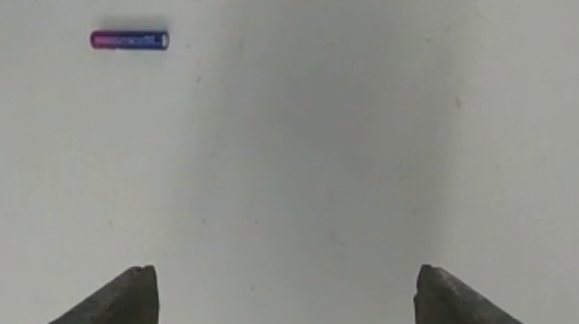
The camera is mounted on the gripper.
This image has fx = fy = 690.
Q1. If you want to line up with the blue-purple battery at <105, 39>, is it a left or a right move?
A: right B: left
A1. B

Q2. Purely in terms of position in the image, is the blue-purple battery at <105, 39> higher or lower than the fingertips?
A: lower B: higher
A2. B

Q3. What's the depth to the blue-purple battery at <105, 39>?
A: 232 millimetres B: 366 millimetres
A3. B

